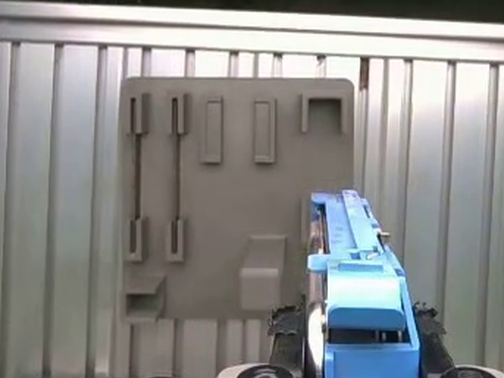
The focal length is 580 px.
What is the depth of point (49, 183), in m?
0.527
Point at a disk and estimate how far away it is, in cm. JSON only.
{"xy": [350, 244], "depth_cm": 17.4}
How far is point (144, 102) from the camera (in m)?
0.504
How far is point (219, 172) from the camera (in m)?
0.520
